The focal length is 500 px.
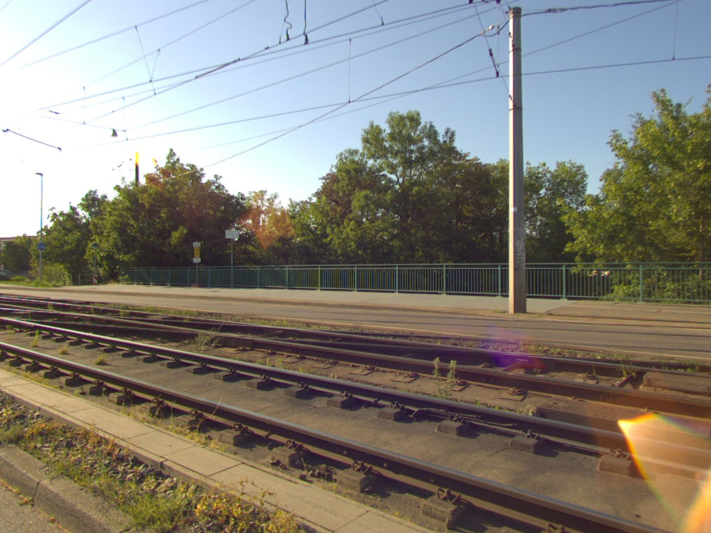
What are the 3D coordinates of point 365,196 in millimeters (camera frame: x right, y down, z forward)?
(768, -5434, 39986)

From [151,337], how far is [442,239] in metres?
33.7

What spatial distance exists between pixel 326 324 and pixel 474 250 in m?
32.5

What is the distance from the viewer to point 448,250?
139 ft

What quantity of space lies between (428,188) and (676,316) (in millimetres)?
26988

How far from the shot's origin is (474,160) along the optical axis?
163 feet

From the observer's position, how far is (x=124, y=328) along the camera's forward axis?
10.3m

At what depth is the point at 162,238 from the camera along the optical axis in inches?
1411

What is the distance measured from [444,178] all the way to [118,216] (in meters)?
28.2

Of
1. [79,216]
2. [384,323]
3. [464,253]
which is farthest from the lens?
[79,216]

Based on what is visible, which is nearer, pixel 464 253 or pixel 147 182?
pixel 147 182

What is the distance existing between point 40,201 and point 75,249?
11.0 m

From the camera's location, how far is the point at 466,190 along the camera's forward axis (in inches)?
1762

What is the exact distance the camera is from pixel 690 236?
66.6 ft

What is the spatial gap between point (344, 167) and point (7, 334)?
1339 inches

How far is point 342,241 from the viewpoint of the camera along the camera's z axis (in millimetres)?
37484

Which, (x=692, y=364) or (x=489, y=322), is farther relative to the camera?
(x=489, y=322)

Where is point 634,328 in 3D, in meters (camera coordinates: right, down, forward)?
(5.82, 1.25, 10.96)

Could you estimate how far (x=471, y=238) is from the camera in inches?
1612

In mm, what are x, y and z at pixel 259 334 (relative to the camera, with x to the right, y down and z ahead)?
(-2062, 1419, 10689)

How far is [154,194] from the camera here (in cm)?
3475

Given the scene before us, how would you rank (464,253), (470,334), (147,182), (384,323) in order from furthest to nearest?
(464,253) > (147,182) > (384,323) > (470,334)
